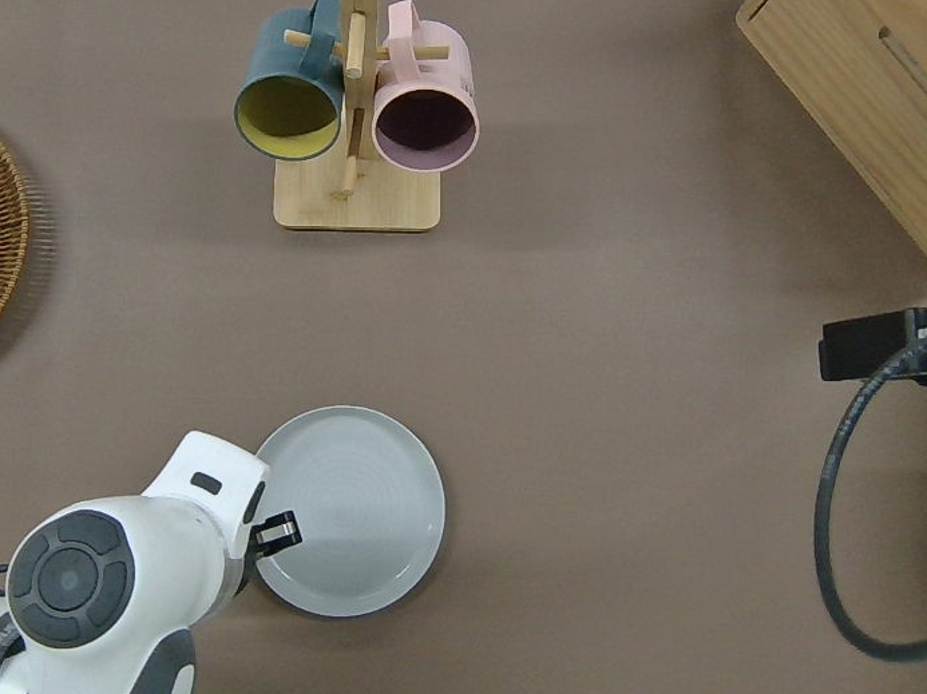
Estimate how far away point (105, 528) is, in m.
0.495
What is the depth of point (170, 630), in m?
0.535
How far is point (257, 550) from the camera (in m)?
0.698
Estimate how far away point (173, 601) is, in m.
0.518
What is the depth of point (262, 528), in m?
0.725
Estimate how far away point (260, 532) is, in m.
0.724
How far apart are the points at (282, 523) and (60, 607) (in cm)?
27.9
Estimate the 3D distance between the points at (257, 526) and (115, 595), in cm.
24.4
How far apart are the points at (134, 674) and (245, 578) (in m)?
0.171
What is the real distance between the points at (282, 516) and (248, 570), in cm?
7.1
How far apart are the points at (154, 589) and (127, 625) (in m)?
0.023
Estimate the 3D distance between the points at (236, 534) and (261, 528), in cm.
10.4
